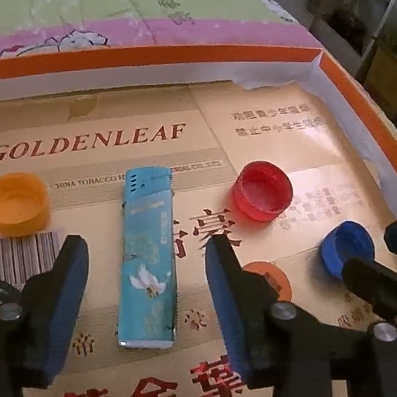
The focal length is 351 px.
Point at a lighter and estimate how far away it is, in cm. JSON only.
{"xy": [148, 257], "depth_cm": 13.9}
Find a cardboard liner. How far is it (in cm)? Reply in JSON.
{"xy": [319, 178], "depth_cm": 19.6}
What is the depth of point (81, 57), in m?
0.200
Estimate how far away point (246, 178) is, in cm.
17.7
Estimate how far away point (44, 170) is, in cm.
17.6
